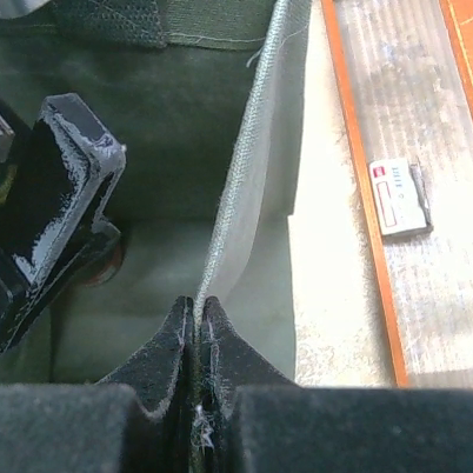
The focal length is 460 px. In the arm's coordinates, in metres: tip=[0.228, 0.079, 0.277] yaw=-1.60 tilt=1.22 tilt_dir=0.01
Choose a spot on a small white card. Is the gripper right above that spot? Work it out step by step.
Small white card: pixel (398, 193)
Spot straight below the gripper: (237, 372)
Error right in the picture ≈ 0.147 m
Error up in the picture ≈ 0.149 m
Picture right, in the arm's axes = (cos(yaw), sin(yaw)) = (cos(-1.60), sin(-1.60)) = (-0.029, -1.000)
Picture up, in the arm's axes = (-sin(yaw), cos(yaw)) = (1.000, -0.029)
Move = error right * picture right + error up * picture up = 0.147 * (-0.029, -1.000) + 0.149 * (1.000, -0.029) = (0.145, -0.151) m
Goal = tip + move = (0.228, 0.079) + (0.145, -0.151) = (0.373, -0.072) m
Distance to move = sqrt(0.145^2 + (-0.151)^2) = 0.209 m
Lined up (within 0.02 m)? 0.209 >= 0.02, so no
